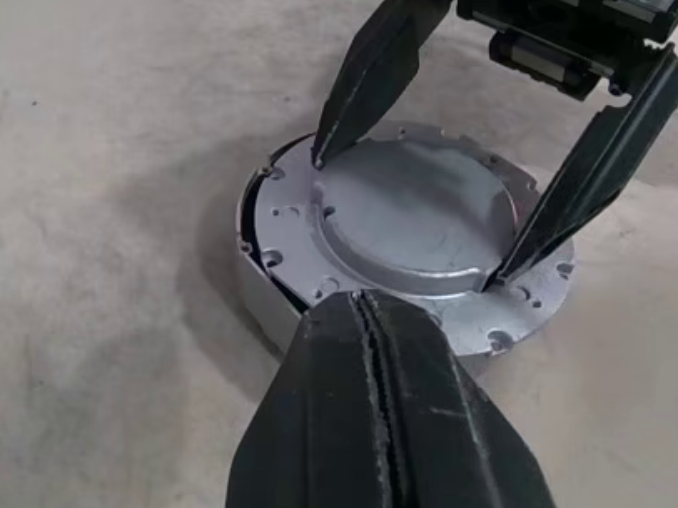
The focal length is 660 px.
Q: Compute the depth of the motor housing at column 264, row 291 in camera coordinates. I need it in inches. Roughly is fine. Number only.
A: 7
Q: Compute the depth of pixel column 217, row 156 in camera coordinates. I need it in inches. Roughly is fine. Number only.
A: 9
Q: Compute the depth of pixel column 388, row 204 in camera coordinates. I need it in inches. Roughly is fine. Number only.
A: 7
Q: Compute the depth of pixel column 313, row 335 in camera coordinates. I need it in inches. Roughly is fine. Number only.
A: 3
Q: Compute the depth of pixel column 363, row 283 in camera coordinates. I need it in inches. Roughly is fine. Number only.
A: 7
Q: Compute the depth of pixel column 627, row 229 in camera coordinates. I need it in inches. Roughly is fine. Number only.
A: 9
